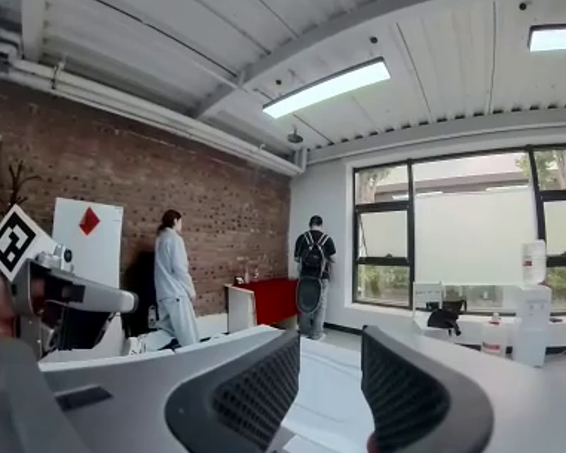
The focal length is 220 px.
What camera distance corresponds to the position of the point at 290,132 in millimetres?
3166

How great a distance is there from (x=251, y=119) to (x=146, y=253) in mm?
2056

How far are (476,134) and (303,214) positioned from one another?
286.1 centimetres

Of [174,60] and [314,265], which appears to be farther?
[314,265]

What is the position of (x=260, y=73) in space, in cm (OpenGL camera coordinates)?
(-24.2, 130.6, -173.6)

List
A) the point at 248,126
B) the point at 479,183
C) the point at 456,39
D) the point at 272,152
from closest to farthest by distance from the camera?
the point at 456,39
the point at 479,183
the point at 248,126
the point at 272,152

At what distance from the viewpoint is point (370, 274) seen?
3.188m

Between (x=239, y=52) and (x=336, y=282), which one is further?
(x=336, y=282)

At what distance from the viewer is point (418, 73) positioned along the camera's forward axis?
5.206 ft

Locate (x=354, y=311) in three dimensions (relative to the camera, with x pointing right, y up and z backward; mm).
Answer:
(1003, -1255, -3047)

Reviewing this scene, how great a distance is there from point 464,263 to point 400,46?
8.521ft

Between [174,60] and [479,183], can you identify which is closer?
[174,60]

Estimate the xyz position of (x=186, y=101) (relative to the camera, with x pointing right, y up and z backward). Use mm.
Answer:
(-1227, 1484, -2517)

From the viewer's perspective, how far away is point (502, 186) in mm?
1939

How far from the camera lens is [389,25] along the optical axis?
46.71 inches

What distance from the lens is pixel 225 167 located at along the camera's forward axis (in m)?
3.108

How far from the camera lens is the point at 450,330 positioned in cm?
183.3

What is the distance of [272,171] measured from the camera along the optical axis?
376.5cm

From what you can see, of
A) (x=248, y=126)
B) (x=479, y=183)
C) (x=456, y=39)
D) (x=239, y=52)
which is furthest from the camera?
(x=248, y=126)

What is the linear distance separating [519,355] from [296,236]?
11.548 ft

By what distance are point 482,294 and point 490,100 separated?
239.3 centimetres

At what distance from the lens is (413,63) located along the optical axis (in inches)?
58.19

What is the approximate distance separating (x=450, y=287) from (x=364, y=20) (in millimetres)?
3043
